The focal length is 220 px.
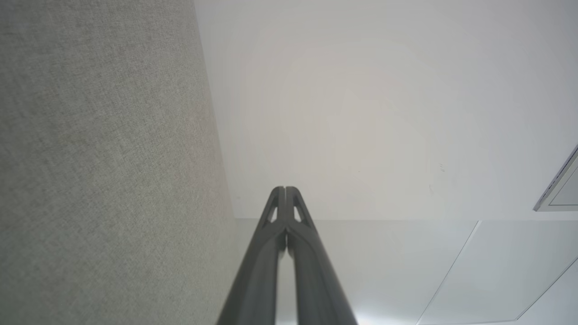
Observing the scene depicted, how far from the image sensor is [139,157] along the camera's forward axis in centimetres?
18.4

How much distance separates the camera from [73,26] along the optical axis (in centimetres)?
12.7

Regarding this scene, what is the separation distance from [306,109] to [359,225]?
449mm

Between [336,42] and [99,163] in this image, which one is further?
[336,42]

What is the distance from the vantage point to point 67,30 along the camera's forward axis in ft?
0.403

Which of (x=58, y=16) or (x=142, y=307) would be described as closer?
(x=58, y=16)

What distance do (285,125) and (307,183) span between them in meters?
0.213

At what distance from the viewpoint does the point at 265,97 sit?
576 millimetres

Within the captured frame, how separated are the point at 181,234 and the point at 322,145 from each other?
0.441 meters

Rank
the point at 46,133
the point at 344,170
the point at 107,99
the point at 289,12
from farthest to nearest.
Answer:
the point at 344,170 → the point at 289,12 → the point at 107,99 → the point at 46,133

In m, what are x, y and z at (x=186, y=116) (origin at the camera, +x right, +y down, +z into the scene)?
(-0.125, -0.046, 0.267)

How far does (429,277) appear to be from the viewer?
2.852 ft

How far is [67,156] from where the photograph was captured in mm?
125

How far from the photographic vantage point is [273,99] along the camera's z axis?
0.573 meters

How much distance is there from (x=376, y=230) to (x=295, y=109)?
51.5 cm

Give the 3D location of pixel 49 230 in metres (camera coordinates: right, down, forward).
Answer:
(-0.133, 0.043, 0.115)

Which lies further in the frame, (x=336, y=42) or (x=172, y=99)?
(x=336, y=42)

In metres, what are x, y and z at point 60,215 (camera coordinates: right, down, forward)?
(-0.133, 0.035, 0.121)

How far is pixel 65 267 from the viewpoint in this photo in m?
0.124

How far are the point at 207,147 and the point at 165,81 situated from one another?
0.418 feet

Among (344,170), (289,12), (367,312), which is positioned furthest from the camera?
(367,312)

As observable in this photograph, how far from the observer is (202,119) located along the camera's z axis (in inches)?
12.42

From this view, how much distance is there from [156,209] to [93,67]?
0.127 m
